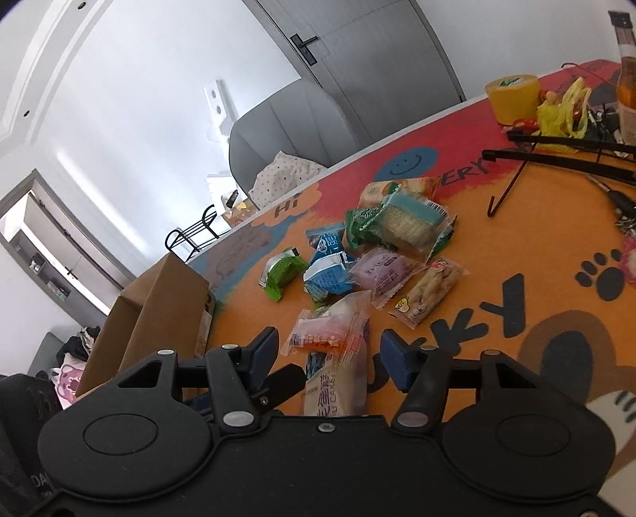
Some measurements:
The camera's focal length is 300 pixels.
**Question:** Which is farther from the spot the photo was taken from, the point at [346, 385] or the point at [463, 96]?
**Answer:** point at [463, 96]

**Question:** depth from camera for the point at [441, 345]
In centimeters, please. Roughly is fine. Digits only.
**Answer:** 19

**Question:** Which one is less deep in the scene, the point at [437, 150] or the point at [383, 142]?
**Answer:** point at [437, 150]

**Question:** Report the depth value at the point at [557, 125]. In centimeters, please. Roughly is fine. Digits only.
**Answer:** 22

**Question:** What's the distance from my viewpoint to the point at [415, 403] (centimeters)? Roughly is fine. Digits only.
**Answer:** 6

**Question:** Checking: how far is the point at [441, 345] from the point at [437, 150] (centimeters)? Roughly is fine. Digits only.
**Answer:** 28

